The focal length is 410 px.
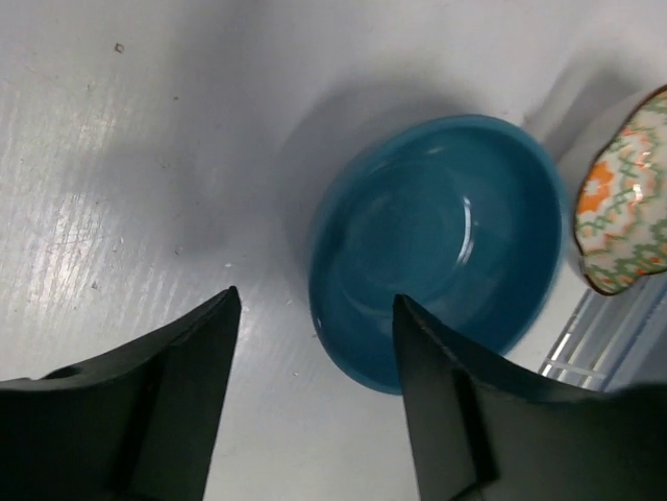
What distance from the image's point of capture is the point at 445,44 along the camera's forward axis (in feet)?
0.571

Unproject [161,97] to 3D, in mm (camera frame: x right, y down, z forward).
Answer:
(-61, -56, 146)

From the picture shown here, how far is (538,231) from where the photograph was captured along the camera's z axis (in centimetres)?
18.2

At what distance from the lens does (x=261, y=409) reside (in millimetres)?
205

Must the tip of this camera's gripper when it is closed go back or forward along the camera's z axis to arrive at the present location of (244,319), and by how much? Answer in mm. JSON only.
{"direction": "forward", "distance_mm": 36}

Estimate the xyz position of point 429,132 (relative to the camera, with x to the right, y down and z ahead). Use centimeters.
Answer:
(3.4, -4.2, 14.2)

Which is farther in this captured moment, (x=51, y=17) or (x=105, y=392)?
(x=51, y=17)

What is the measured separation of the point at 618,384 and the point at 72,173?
366mm

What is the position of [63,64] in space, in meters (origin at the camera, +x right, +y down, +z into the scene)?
(-0.089, -0.062, 0.133)

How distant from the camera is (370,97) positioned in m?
0.171

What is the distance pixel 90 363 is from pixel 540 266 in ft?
0.582

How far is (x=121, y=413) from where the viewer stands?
0.067m

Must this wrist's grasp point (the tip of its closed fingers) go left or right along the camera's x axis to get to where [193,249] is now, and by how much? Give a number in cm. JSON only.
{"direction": "left", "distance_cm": 5.1}

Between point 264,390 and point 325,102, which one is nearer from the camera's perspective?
point 325,102

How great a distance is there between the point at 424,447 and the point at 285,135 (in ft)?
0.403

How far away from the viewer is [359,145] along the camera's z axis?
0.177m

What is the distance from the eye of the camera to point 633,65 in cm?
21.2

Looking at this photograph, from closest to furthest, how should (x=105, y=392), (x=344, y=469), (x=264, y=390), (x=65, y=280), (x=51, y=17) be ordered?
(x=105, y=392)
(x=51, y=17)
(x=65, y=280)
(x=264, y=390)
(x=344, y=469)

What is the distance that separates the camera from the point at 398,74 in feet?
0.563

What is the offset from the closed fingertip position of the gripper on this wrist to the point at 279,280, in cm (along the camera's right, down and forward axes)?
(-1.8, -0.5, 3.5)

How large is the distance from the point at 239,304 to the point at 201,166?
56mm

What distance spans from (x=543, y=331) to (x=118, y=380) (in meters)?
0.257

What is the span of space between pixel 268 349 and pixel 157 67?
12.7cm

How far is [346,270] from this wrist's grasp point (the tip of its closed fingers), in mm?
35

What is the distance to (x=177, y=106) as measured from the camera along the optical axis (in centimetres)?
14.8

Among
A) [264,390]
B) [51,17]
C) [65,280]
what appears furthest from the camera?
[264,390]

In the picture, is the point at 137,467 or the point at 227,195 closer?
the point at 137,467
